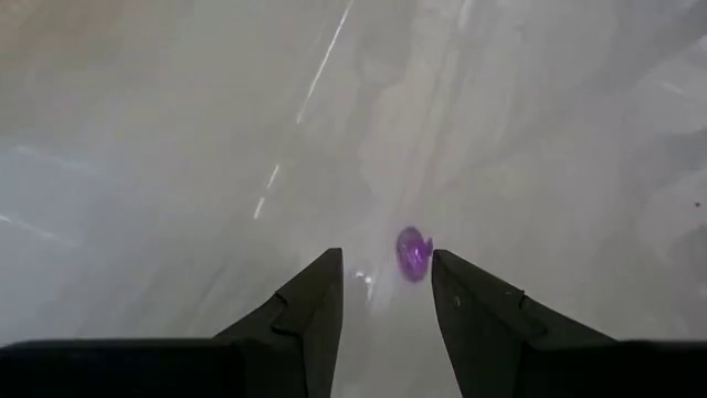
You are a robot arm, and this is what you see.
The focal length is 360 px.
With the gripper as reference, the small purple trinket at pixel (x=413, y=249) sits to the right.
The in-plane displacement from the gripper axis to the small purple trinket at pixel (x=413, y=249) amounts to 16 mm to the right and 22 mm down.
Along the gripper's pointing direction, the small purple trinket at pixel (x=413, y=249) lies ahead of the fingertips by 54 mm.
